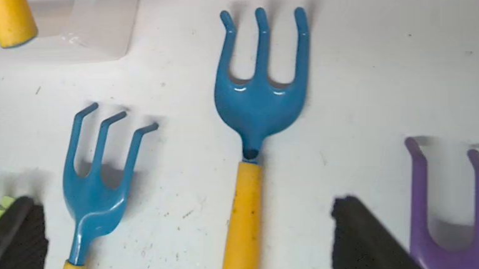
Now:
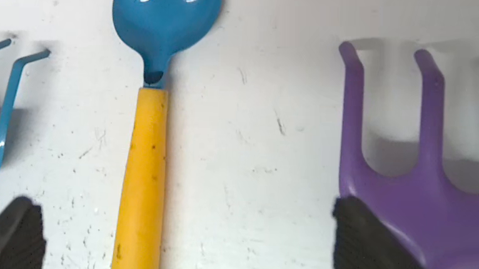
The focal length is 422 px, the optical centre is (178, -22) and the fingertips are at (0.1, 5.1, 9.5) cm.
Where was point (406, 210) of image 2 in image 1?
out of view
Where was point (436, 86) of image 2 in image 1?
out of view
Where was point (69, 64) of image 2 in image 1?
[175, 137]
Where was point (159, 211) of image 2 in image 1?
[256, 268]
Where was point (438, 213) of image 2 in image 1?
out of view
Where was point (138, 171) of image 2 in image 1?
[240, 232]
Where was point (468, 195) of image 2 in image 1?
out of view
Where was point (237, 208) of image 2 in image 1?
out of view
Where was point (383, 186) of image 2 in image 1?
[446, 259]
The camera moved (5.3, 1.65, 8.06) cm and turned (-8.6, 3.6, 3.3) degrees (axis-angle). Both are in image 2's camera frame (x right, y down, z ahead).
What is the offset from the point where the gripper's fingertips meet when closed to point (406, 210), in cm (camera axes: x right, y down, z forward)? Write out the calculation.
In image 1: out of view, so can't triangulate
Depth by eye ≈ 18.2 cm
Right of the camera ≈ 9.9 cm
Down from the camera ≈ 9.4 cm
Offset = (right, down, depth) - fingertips = (9.9, 9.4, 18.2) - (0.1, 5.1, 9.5) = (9.8, 4.3, 8.7) cm
Between the fingers? no
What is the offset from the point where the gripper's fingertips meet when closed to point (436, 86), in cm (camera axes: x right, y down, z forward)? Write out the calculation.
In image 1: out of view, so can't triangulate
Depth by eye ≈ 19.4 cm
Right of the camera ≈ 11.9 cm
Down from the camera ≈ 4.7 cm
Offset = (right, down, depth) - fingertips = (11.9, 4.7, 19.4) - (0.1, 5.1, 9.5) = (11.8, -0.4, 9.9) cm
Between the fingers? no
